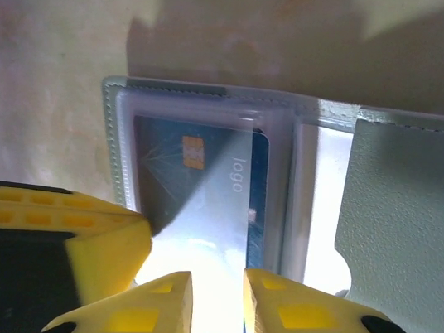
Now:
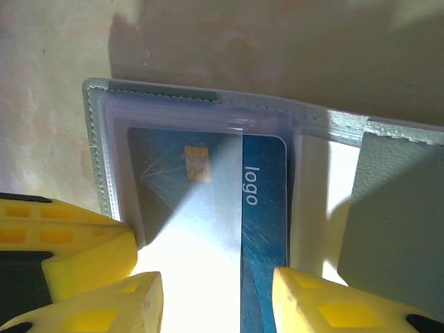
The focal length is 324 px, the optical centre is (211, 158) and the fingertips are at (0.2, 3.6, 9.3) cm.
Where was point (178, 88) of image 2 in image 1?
[188, 84]
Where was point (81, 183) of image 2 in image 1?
[94, 178]
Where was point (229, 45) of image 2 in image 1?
[233, 46]
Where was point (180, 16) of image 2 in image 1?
[191, 21]
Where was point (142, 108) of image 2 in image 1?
[157, 102]
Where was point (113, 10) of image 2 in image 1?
[130, 16]
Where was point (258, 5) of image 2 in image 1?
[258, 11]
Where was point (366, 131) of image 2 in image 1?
[359, 118]
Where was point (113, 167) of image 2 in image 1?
[130, 158]
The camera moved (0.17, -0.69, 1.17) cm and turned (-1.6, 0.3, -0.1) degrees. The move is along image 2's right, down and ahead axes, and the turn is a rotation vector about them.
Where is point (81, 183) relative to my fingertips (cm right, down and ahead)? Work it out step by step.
In image 1: (94, 178)
Lens distortion: small
Without the rotation = (94, 178) rotated by (1.6, -0.3, 0.1) degrees = (92, 169)
Disparity in y = 169 − 183 = -14 px
Pixels from centre = 169 − 158 = 11 px
Depth = (focal length × move down − pixels from centre × move ahead) ÷ disparity = (324 × (-0.69) − 11 × 1.17) ÷ (-14) = (-223.56 − 12.87) ÷ (-14) = -236.43 ÷ (-14) = 16.9 cm
Right of the camera = (x − centre x) × depth ÷ focal length = (81 − 211) × 16.9 ÷ 324 = -6.8 cm
Down from the camera = (y − centre y) × depth ÷ focal length = (183 − 158) × 16.9 ÷ 324 = 1.3 cm
From the fingertips = (right, down, depth) − fingertips = (-6.8, 1.3, 16.9) − (0.2, 3.6, 9.3) = (-7.0, -2.3, 7.6) cm
If I closed now, would that point be between the fingertips? no
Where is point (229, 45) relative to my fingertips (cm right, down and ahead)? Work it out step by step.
In image 1: (233, 46)
Lens distortion: small
Without the rotation = (233, 46) rotated by (1.6, -0.3, 0.1) degrees = (232, 36)
Disparity in y = 36 − 45 = -9 px, too small to triangulate
Depth by eye ≈ 9.2 cm
Right of the camera = (x − centre x) × depth ÷ focal length = (229 − 211) × 9.2 ÷ 324 = 0.5 cm
Down from the camera = (y − centre y) × depth ÷ focal length = (45 − 158) × 9.2 ÷ 324 = -3.2 cm
From the fingertips = (right, down, depth) − fingertips = (0.5, -3.2, 9.2) − (0.2, 3.6, 9.3) = (0.3, -6.8, -0.1) cm
If I closed now, would that point be between the fingertips? no
